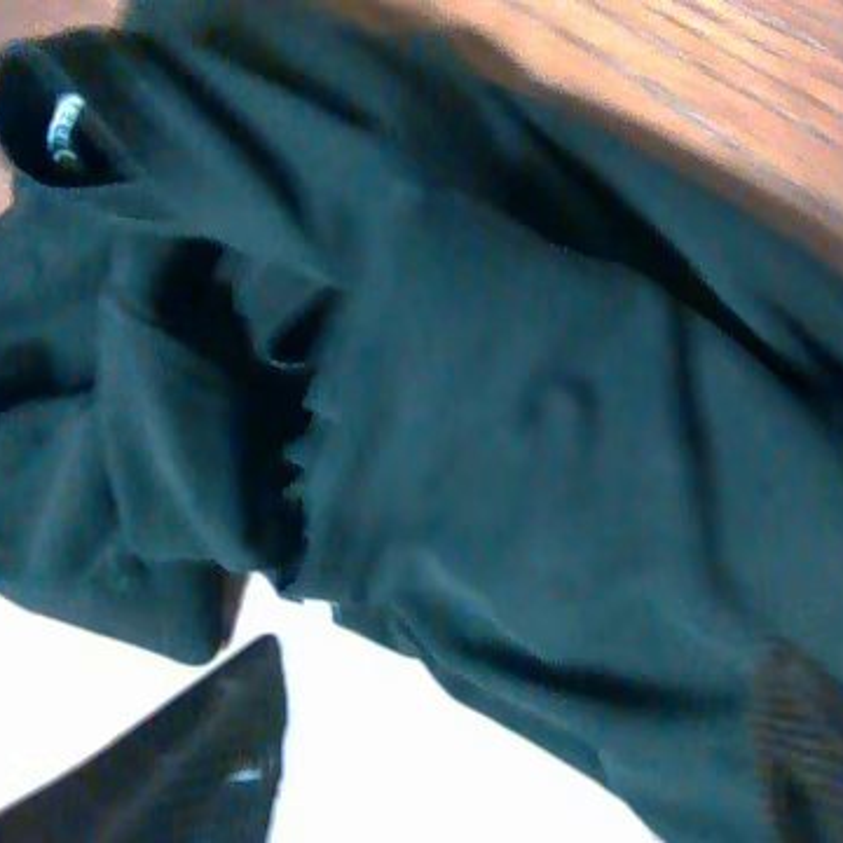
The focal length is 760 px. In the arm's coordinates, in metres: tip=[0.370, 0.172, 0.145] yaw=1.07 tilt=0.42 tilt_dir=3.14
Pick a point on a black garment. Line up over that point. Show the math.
Black garment: pixel (610, 464)
Going straight down, the gripper lands at: (617, 511)
Offset right in the image ≈ -0.003 m
Offset up in the image ≈ 0.013 m
Image right, in the arm's axes = (cos(yaw), sin(yaw)) = (cos(1.07), sin(1.07)) = (0.480, 0.877)
Image up, in the arm's axes = (-sin(yaw), cos(yaw)) = (-0.877, 0.480)
Move = offset right × image right + offset up × image up = -0.003 × (0.480, 0.877) + 0.013 × (-0.877, 0.480) = (-0.013, 0.004) m
Target = tip + move = (0.370, 0.172) + (-0.013, 0.004) = (0.357, 0.176) m
Length of the move = √((-0.013)² + 0.004²) = 0.014 m
Lined up already (within 0.02 m)? 0.014 < 0.02, so yes
